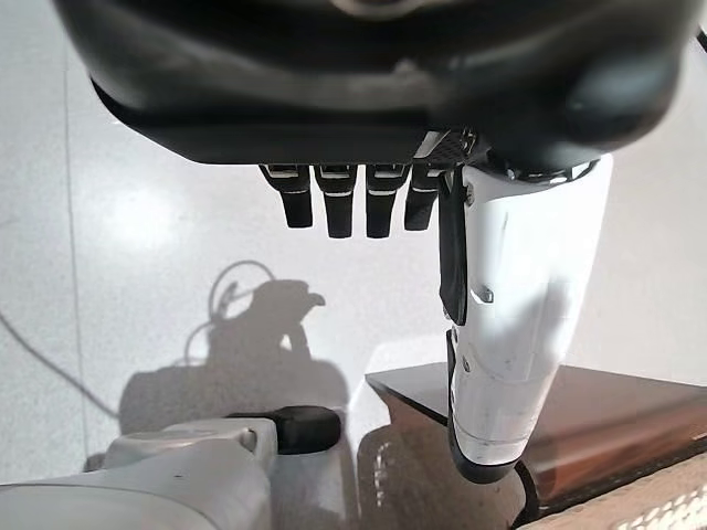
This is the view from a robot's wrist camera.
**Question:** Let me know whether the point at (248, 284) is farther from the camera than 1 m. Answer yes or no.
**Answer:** No

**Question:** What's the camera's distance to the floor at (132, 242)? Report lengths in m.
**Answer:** 0.552 m

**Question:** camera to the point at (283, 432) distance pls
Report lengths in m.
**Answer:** 0.525 m

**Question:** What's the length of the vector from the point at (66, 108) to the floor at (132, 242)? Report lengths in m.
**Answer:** 0.257 m

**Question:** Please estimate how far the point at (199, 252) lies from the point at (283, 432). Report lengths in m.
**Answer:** 0.305 m

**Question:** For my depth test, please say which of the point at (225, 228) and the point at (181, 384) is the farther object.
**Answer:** The point at (225, 228)

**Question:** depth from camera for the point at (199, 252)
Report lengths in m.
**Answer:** 0.574 m

